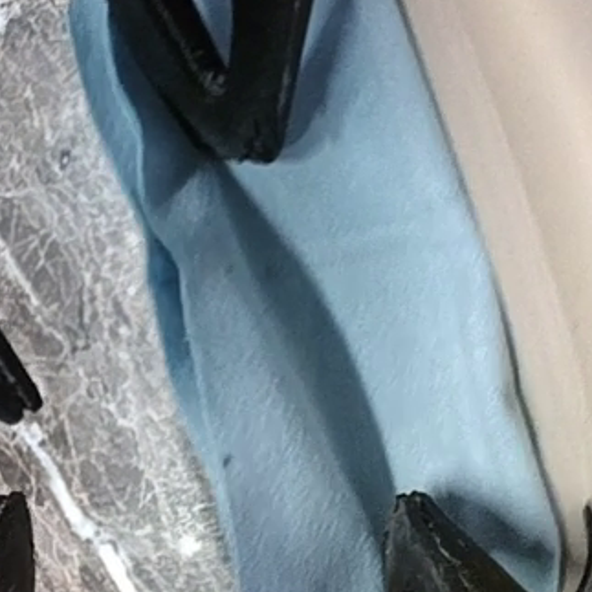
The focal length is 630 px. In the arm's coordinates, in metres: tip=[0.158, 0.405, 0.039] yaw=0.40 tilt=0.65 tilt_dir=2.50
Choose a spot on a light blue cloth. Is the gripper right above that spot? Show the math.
Light blue cloth: at (330, 319)
Spot straight below the gripper: (228, 509)
Offset right in the picture ≈ 0.015 m
Offset up in the picture ≈ 0.034 m
Picture right, in the arm's axes = (cos(yaw), sin(yaw)) = (cos(0.40), sin(0.40)) = (0.921, 0.389)
Picture up, in the arm's axes = (-sin(yaw), cos(yaw)) = (-0.389, 0.921)
Move = offset right × picture right + offset up × picture up = 0.015 × (0.921, 0.389) + 0.034 × (-0.389, 0.921) = (0.001, 0.037) m
New position = tip + move = (0.158, 0.405) + (0.001, 0.037) = (0.159, 0.442) m
Length of the move = √(0.001² + 0.037²) = 0.037 m
Lined up (within 0.02 m)? 0.037 ≥ 0.02, so no
